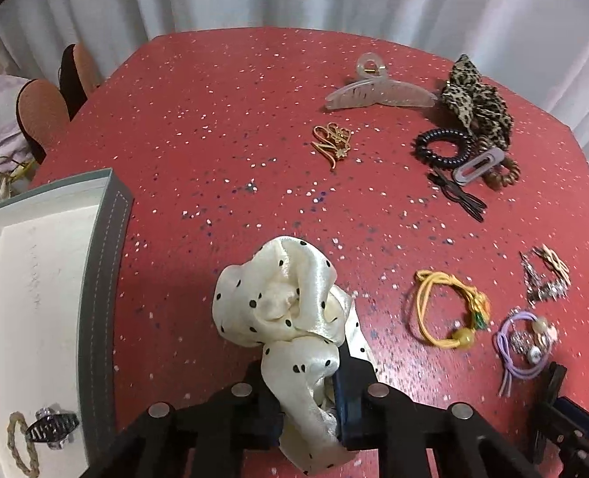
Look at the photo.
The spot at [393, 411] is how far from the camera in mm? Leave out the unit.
60
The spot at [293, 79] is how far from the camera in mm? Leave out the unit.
242
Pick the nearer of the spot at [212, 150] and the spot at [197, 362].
spot at [197, 362]
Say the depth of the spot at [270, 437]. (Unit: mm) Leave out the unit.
58
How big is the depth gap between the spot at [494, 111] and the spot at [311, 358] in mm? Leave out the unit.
116
